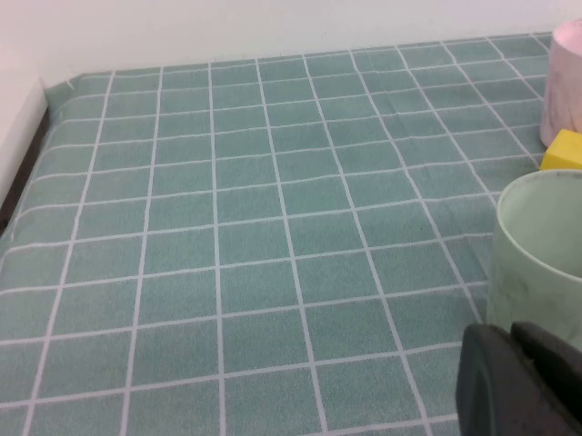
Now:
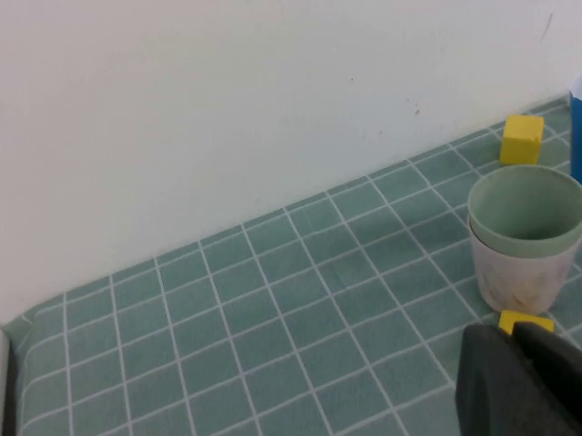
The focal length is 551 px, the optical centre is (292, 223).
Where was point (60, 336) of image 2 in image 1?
[101, 96]
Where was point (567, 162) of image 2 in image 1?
out of view
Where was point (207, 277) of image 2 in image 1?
[257, 83]
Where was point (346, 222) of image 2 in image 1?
[410, 69]
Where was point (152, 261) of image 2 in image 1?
[206, 64]
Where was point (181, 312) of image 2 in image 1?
[225, 102]
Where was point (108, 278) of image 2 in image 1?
[159, 68]
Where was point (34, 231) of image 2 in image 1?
out of view
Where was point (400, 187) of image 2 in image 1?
[472, 54]
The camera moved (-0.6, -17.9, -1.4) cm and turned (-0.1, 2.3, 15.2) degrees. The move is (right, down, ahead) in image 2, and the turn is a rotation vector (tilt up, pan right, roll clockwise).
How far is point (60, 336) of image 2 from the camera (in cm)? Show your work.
In image 1: (101, 96)
Lens distortion: small
Without the rotation = (101, 96) rotated by (0.1, -2.3, -15.2) degrees = (49, 151)
Parallax in y = 151 - 336 = -185 px
Pixels from centre = 151 - 223 = -72 px
Depth = (focal length * move down - pixels from centre * move ahead) / parallax = (551 * (-17.9) - (-72) * (-1.4)) / (-185) = (-9862.9 - 100.8) / (-185) = -9963.7 / (-185) = 53.9 cm
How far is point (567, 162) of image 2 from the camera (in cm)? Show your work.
In image 1: out of view, so can't triangulate
Depth: about 57.5 cm
